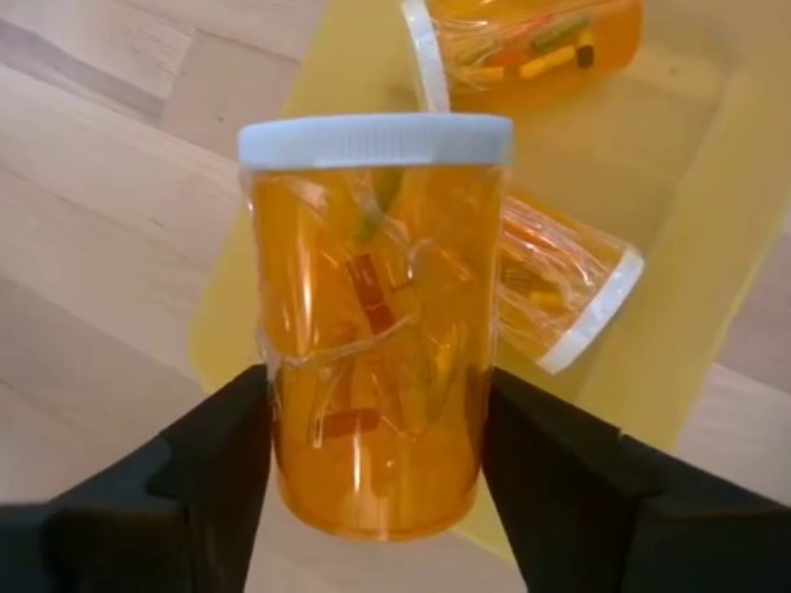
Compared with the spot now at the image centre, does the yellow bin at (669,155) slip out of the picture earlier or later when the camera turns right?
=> later
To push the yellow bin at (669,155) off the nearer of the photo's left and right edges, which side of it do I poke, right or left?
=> left
